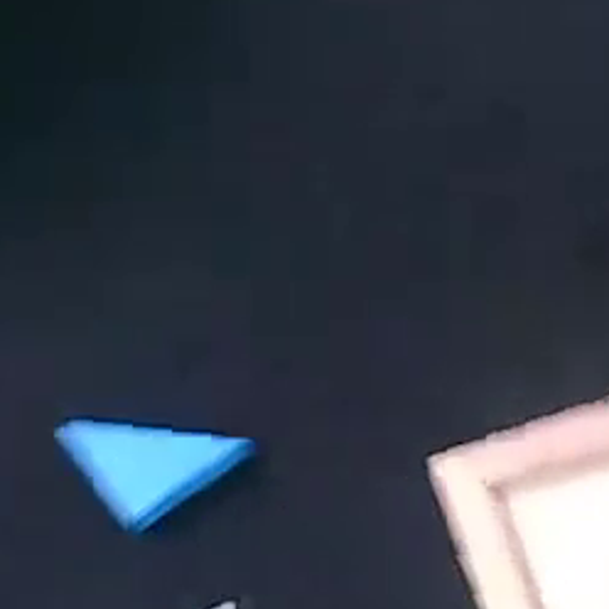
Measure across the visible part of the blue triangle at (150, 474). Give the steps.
Real span ~ 2.6 cm
Edge pixels: (144, 530), (156, 428)
Span in pixels = sqrt((156 - 144)**2 + (530 - 428)**2) = 103 px
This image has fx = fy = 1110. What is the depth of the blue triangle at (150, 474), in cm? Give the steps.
Depth = focal length * real span / span in pixels = 1110 * 2.6 / 103 = 28.0 cm
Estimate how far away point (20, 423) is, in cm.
29.3
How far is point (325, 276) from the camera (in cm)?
29.4
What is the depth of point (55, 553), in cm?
27.7
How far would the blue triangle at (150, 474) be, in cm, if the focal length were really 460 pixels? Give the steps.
Depth = focal length * real span / span in pixels = 460 * 2.6 / 103 = 11.6 cm
